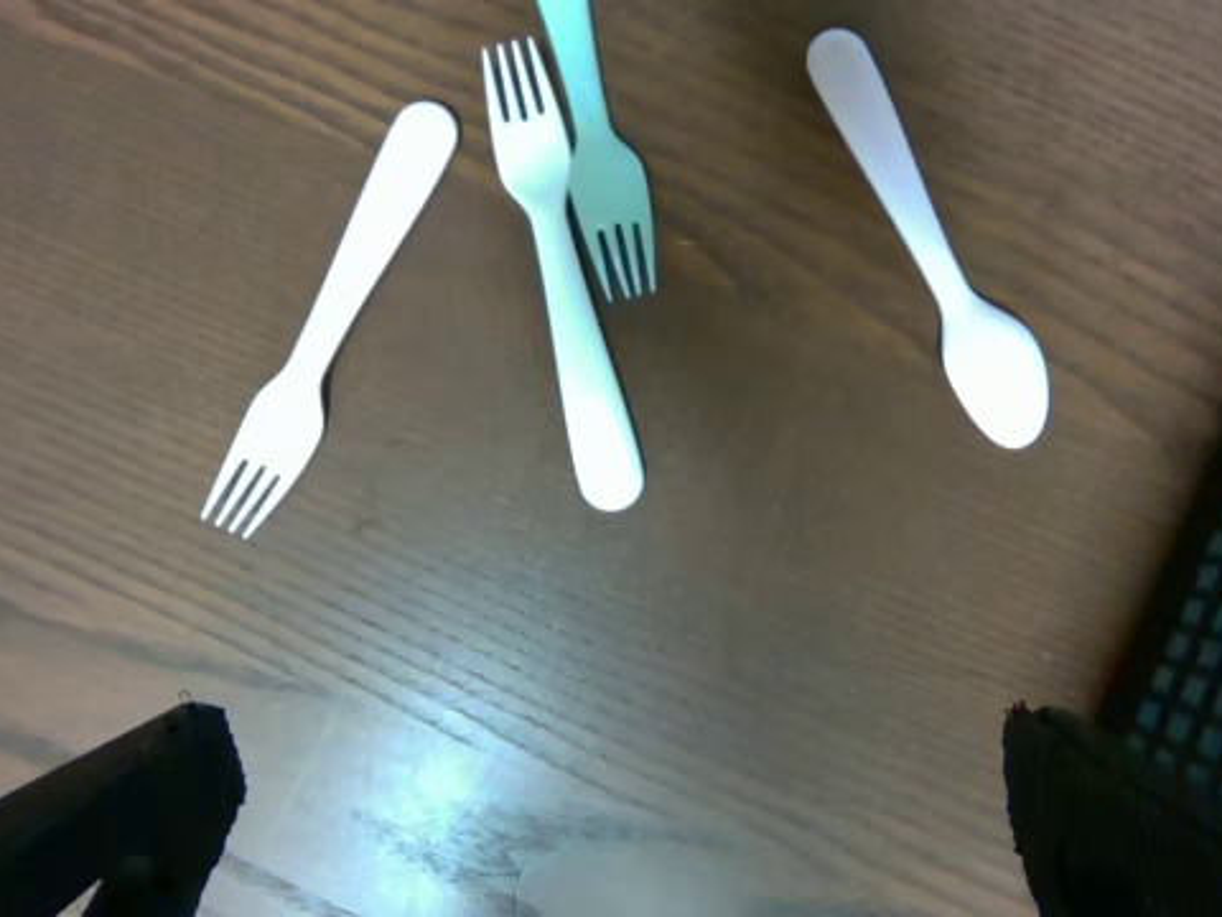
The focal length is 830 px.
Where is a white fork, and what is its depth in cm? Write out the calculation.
Pixel: (281, 431)
Edges: (231, 530), (442, 108)
Size in the image = sqrt((442 - 231)**2 + (530 - 108)**2) = 472 px
Real size ~ 16.3 cm
Depth = focal length * real size / size in the image = 830 * 16.3 / 472 = 28.7 cm
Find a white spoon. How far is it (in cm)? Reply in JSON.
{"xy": [994, 360], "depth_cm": 28.6}
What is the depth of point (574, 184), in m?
0.28
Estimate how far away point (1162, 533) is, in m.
0.29
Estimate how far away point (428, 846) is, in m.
0.29
